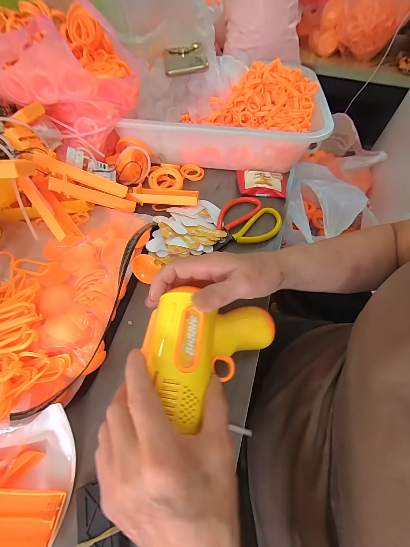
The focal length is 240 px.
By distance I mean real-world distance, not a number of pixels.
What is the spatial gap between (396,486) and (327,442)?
0.291ft

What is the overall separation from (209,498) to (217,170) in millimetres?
442

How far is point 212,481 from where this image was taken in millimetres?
139

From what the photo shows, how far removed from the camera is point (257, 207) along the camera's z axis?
38.2cm

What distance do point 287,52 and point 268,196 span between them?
0.553 metres

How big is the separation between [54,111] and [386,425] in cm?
51.8

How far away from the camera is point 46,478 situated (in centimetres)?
20.6

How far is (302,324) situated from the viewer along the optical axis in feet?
1.299

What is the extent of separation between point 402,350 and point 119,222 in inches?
12.84

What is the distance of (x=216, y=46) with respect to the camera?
0.738 meters

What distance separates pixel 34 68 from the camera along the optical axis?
0.973ft

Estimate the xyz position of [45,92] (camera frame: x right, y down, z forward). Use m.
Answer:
(-0.214, -0.242, 0.320)

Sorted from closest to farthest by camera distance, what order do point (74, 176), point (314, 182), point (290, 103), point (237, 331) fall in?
point (237, 331) < point (74, 176) < point (290, 103) < point (314, 182)

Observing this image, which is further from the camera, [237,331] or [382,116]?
[382,116]

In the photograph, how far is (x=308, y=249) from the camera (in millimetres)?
254

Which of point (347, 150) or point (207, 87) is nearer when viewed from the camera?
point (207, 87)

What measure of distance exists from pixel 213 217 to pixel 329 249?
0.175 metres

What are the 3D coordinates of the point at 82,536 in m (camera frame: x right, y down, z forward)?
(-0.089, 0.192, 0.175)

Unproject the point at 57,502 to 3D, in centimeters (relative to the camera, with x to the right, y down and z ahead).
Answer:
(-11.6, 18.1, 18.9)

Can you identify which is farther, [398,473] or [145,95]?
[145,95]

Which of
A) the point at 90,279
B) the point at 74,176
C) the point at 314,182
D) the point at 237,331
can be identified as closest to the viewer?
the point at 237,331

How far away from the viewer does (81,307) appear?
25.3cm

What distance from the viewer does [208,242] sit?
33.3cm
